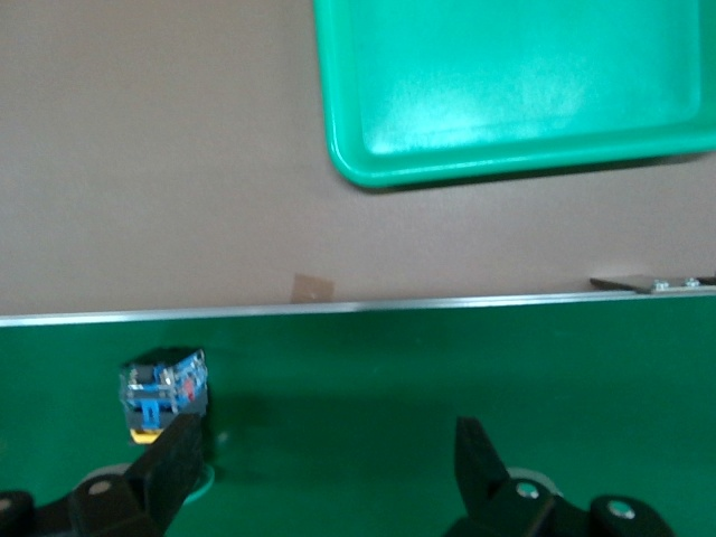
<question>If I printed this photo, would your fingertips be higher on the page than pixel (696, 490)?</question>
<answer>yes</answer>
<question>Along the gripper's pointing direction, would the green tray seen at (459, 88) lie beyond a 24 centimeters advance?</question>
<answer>no</answer>
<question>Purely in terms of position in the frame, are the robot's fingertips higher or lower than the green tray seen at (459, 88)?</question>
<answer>lower</answer>
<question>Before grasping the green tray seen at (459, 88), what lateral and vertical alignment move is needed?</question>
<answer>right 7.6 centimeters and up 16.4 centimeters</answer>
